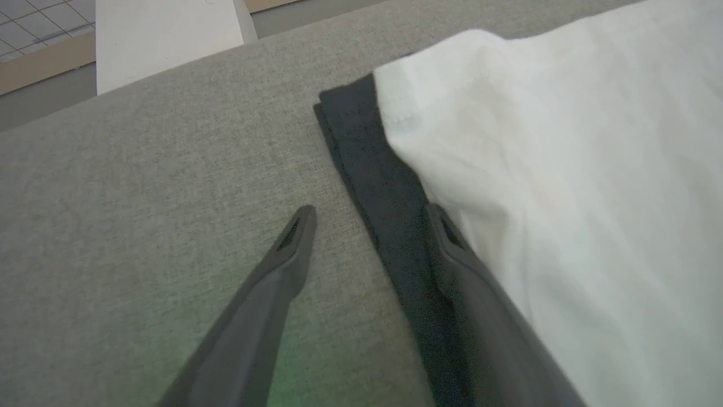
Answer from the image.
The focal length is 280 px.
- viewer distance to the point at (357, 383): 7.7 cm.
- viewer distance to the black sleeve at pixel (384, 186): 10.2 cm.
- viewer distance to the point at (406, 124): 10.3 cm.
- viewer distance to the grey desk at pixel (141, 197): 10.0 cm.
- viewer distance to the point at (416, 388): 7.6 cm.
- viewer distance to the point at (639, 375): 7.5 cm.
